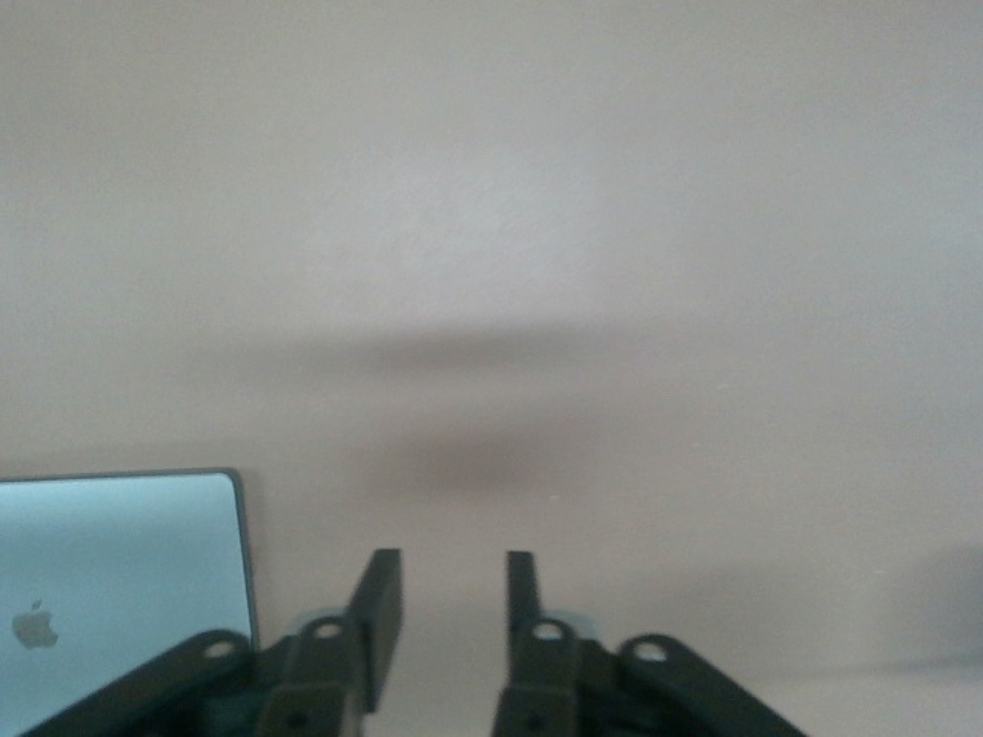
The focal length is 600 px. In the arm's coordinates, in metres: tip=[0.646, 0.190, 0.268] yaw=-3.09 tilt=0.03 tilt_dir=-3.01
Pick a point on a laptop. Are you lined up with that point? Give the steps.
Laptop: pixel (120, 584)
Going straight down, the gripper lands at: (465, 411)
Error right in the picture ≈ -0.254 m
Error up in the picture ≈ -0.121 m
Picture right, in the arm's axes = (cos(yaw), sin(yaw)) = (cos(-3.09), sin(-3.09)) = (-0.999, -0.052)
Picture up, in the arm's axes = (-sin(yaw), cos(yaw)) = (0.052, -0.999)
Move = error right × picture right + error up × picture up = -0.254 × (-0.999, -0.052) + (-0.121) × (0.052, -0.999) = (0.247, 0.134) m
Goal = tip + move = (0.646, 0.190) + (0.247, 0.134) = (0.893, 0.324) m
Length of the move = √(0.247² + 0.134²) = 0.281 m
Lined up (within 0.02 m)? 0.281 ≥ 0.02, so no
